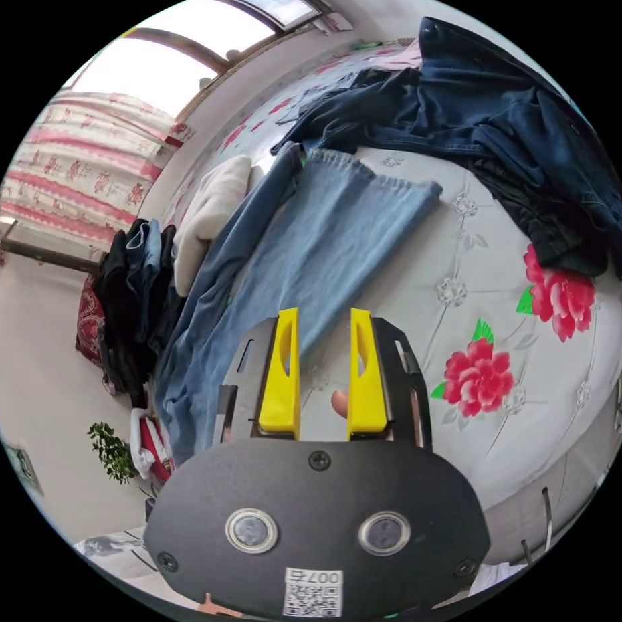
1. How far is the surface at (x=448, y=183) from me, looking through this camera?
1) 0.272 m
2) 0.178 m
2
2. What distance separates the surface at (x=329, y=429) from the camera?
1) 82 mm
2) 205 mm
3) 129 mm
2
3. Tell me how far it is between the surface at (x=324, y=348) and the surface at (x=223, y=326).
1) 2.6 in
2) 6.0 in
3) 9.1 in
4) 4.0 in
3
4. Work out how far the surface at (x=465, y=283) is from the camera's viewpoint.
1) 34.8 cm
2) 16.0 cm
2
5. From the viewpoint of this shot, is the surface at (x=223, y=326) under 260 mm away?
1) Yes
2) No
2
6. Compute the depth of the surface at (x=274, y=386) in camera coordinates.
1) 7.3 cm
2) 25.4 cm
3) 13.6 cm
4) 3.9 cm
1
